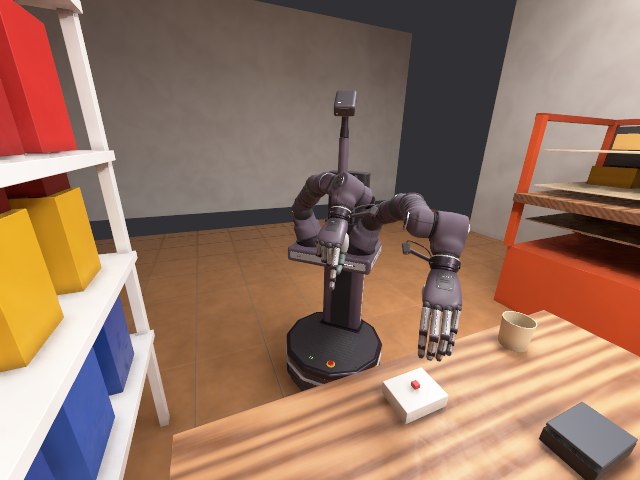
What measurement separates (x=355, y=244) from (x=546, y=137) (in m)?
3.93

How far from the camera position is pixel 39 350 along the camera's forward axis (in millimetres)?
600

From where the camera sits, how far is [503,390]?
0.69m

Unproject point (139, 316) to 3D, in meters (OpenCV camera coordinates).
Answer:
(-0.804, 0.341, 1.216)

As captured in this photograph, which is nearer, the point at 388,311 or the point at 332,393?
the point at 332,393

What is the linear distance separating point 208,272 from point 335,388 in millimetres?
2781

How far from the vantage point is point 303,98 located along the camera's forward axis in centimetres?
572.5

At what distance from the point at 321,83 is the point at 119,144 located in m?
4.03

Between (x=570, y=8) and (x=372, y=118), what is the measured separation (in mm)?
3647

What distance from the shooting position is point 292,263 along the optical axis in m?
3.41

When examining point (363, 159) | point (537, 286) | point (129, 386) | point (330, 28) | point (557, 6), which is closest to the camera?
point (129, 386)

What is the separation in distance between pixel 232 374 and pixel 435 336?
1.62 metres

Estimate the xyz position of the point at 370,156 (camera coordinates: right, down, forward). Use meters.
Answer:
(1.253, -2.072, 6.768)

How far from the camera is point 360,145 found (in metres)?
6.57

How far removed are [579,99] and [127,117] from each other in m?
6.62

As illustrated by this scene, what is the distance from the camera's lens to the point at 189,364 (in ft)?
6.04

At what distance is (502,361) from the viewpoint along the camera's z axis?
30.61 inches

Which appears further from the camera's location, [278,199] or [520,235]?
[278,199]

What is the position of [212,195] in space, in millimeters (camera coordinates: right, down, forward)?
(-2221, -919, 5636)

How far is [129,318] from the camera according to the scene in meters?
2.30

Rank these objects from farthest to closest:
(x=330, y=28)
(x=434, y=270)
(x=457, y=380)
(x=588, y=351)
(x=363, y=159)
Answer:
(x=363, y=159)
(x=330, y=28)
(x=588, y=351)
(x=457, y=380)
(x=434, y=270)

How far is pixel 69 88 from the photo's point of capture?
431.6 cm

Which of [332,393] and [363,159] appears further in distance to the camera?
[363,159]
